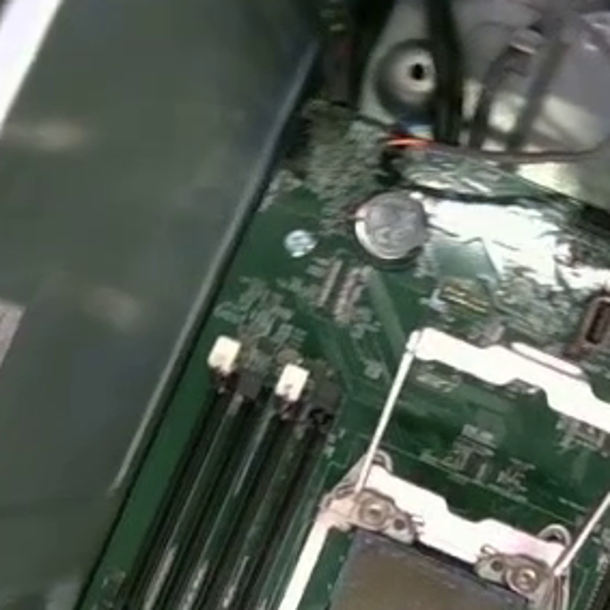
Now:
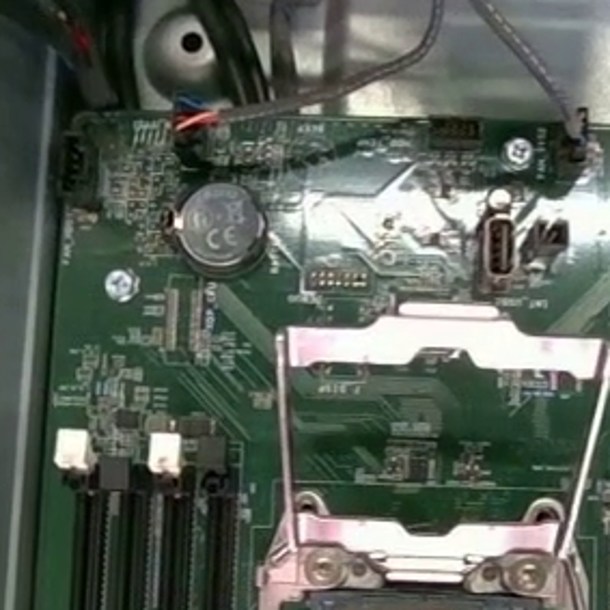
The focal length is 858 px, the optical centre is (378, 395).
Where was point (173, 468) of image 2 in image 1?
[293, 396]
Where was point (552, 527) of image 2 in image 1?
[557, 548]
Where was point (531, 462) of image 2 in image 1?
[559, 494]
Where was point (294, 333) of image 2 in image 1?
[427, 332]
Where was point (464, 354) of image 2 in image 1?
[541, 393]
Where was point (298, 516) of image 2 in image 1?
[371, 467]
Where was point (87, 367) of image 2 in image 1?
[250, 295]
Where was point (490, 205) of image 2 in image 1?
[604, 288]
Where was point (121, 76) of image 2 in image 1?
[354, 80]
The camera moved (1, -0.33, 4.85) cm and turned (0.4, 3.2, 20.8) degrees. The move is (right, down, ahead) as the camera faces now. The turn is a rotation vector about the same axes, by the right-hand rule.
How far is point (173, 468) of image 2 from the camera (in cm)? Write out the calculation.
Same point in image 1: (293, 396)
Lens distortion: small
Without the rotation = (293, 396) rotated by (-0.4, -3.2, -20.8) degrees = (252, 441)
Disparity in x = 252 - 173 = 79 px
Pixels from centre = 252 - 378 = -126 px
Depth = (focal length · move right - pixels from centre · move ahead) / disparity = (858 · 1 - (-126) · 4.85) / 79 = (858 - (-611.1)) / 79 = 1469.1 / 79 = 18.6 cm
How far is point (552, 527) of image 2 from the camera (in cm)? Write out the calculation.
Same point in image 1: (557, 548)
Lens distortion: small
Without the rotation = (557, 548) rotated by (-0.4, -3.2, -20.8) degrees = (552, 488)
Disparity in y = 488 - 527 = -39 px
Pixels from centre = 488 - 395 = 93 px
Depth = (focal length · move down - pixels from centre · move ahead) / disparity = (858 · (-0.33) - 93 · 4.85) / (-39) = (-283.14 - 451.05) / (-39) = -734.19 / (-39) = 18.8 cm
